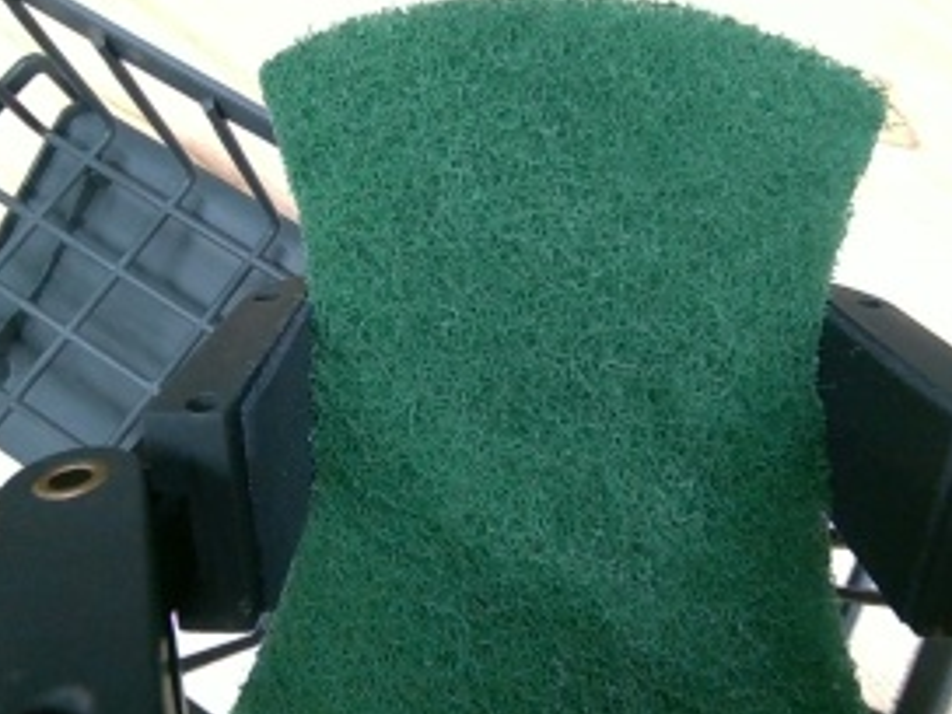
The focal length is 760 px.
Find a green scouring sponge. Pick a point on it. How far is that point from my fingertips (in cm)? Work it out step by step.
Where the fingertips would meet: pixel (556, 348), depth ≈ 11.2 cm
Green scouring sponge: pixel (575, 159), depth ≈ 7.8 cm
Ahead = object depth − fingertip depth = 7.8 − 11.2 = -3.4 cm
Right of the fingertips ≈ -0.1 cm
Down from the fingertips ≈ -2.1 cm
Total distance = √(ahead² + right² + down²) = √((-3.4)² + (-0.1)² + (-2.1)²) = 4.0 cm
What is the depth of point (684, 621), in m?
0.08
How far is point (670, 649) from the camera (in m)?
0.08
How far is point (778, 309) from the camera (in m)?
0.08
